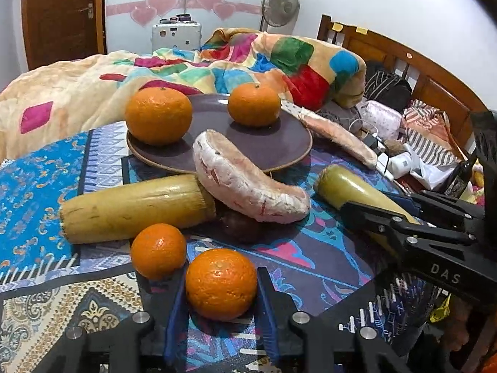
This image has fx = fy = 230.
Operator: After a 180-degree roll of the camera about its lens axis, is the small orange at <220, 276> pictured to the left or right of the long yellow fruit at <117, 213>?
Robot: left
Operator: Which side edge, right or left, could the long yellow fruit at <117, 213> reach only after the longer sideways trip?
Robot: right
